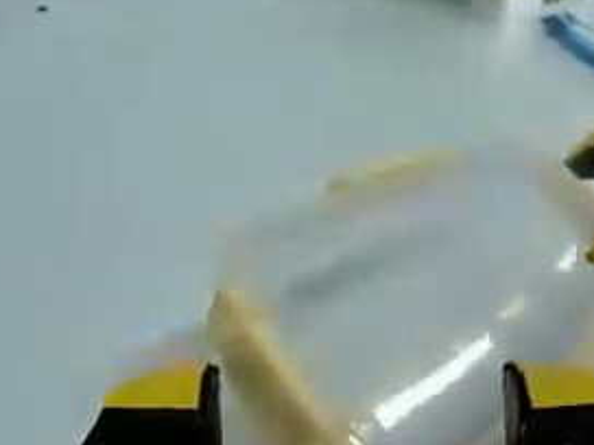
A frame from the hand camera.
**camera to the spot at pixel (361, 5) distance pls
(in m)**
0.477

**If I'm looking through this camera, how far away is the spot at pixel (560, 140)? (in m)**
0.376

**Does the spot at pixel (219, 199) or the spot at pixel (140, 16) sit farther from the camera?**
spot at pixel (140, 16)

**Measure the straight-line distance from the spot at pixel (560, 140) to the spot at pixel (361, 5). (in m)**
0.266

**please estimate depth for the spot at pixel (182, 68)
(in m)**
0.322

**Quick one: depth of the spot at pixel (459, 11)? (in m)**
0.551

